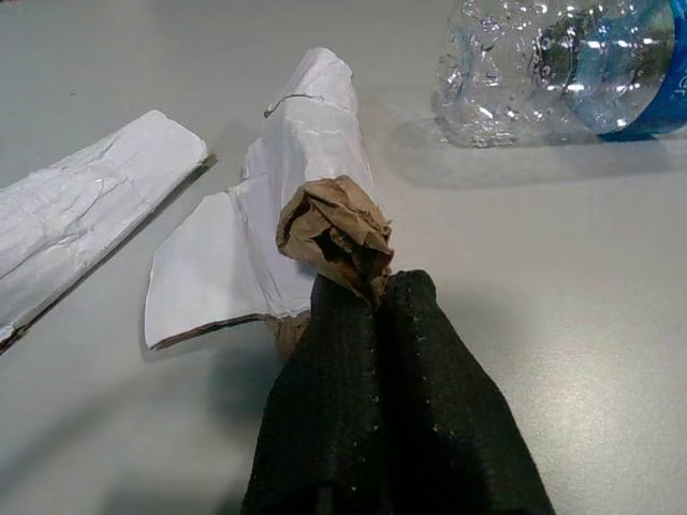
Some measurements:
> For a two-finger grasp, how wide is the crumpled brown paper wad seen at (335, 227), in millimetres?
22
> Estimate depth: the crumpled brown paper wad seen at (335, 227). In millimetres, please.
81
